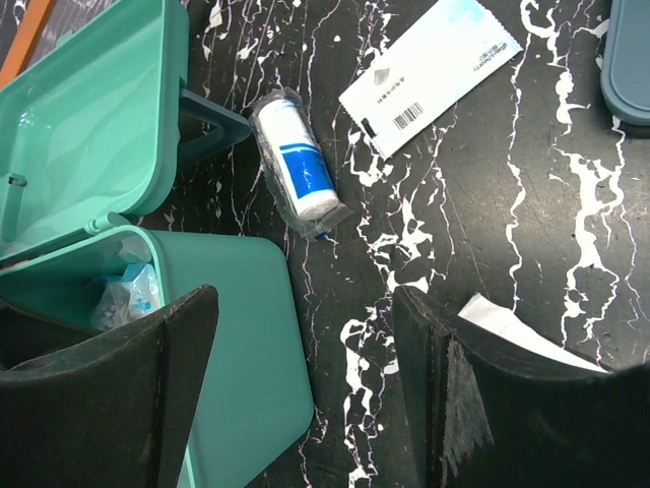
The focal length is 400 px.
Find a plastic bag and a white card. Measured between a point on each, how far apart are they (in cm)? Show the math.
Plastic bag: pixel (299, 182), depth ≈ 26.3 cm
White card: pixel (457, 45), depth ≈ 24.3 cm
Gap across the image ≈ 12.8 cm
Depth gap = 26.3 - 24.3 = 2.0 cm
Straight-line distance = sqrt(gap across the image^2 + depth gap^2) = sqrt(12.8^2 + 2.0^2) = 13.0 cm
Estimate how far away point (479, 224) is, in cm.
24.1
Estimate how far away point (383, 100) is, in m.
0.263
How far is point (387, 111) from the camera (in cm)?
26.2
